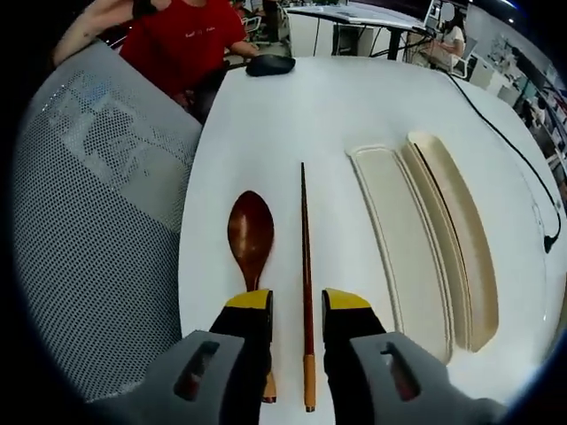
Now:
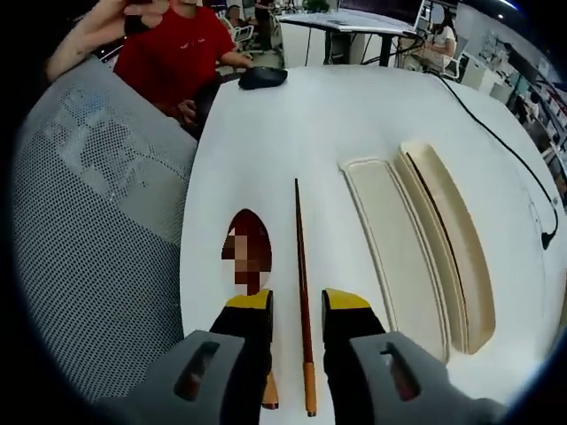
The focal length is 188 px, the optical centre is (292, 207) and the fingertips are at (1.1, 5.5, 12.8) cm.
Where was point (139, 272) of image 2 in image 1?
[137, 261]
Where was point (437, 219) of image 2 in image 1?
[444, 210]
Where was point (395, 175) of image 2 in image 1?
[403, 164]
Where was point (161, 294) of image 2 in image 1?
[160, 283]
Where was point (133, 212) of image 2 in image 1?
[134, 198]
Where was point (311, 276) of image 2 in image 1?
[315, 266]
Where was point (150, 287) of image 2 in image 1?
[148, 276]
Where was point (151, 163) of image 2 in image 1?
[155, 150]
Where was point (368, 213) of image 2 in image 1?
[375, 202]
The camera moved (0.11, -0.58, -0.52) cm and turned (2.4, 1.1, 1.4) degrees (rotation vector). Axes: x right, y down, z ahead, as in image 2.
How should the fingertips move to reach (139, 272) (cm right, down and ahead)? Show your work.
In image 1: (137, 261)
Lens distortion: too large to triangulate
Estimated depth ≈ 13.5 cm
Right of the camera ≈ -15.6 cm
Down from the camera ≈ 6.6 cm
Offset = (right, down, depth) - fingertips = (-15.6, 6.6, 13.5) - (1.1, 5.5, 12.8) = (-16.7, 1.1, 0.7) cm
Would the fingertips close on that exact spot? no
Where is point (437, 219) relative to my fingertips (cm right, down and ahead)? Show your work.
In image 1: (444, 210)
Lens distortion: too large to triangulate
Estimated depth ≈ 13.5 cm
Right of the camera ≈ 13.3 cm
Down from the camera ≈ 1.0 cm
Offset = (right, down, depth) - fingertips = (13.3, 1.0, 13.5) - (1.1, 5.5, 12.8) = (12.2, -4.5, 0.7) cm
Would the fingertips close on that exact spot? no
